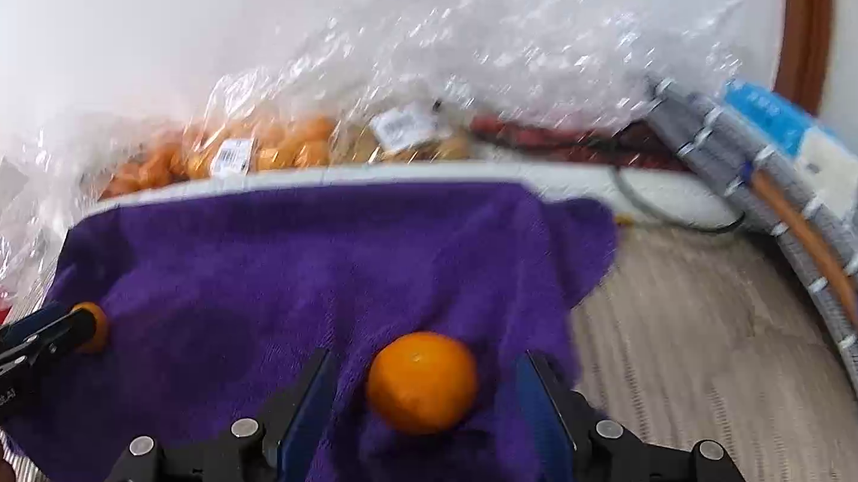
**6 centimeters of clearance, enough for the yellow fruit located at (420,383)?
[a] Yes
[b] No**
a

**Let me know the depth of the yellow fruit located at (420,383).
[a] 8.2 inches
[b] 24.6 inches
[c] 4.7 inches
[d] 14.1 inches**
c

